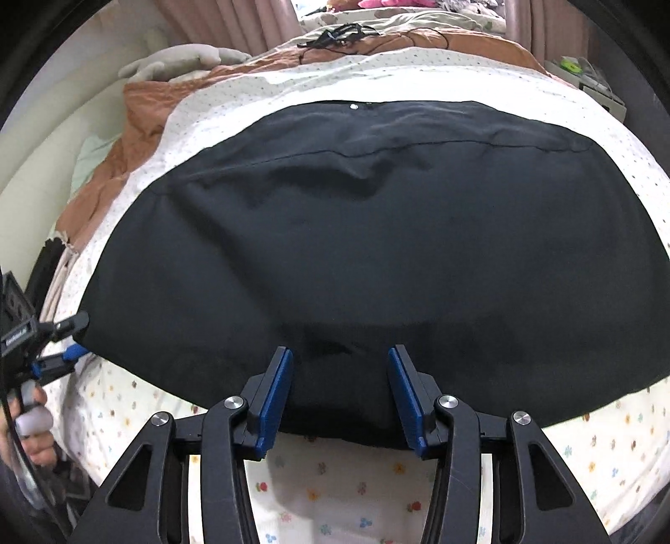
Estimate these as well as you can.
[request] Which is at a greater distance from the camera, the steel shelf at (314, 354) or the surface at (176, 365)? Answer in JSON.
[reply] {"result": null}
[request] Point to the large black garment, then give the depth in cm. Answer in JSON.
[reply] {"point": [369, 234], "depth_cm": 15.9}
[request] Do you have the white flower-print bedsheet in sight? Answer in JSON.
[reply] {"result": true}
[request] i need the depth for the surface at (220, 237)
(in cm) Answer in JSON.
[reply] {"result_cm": 18.7}
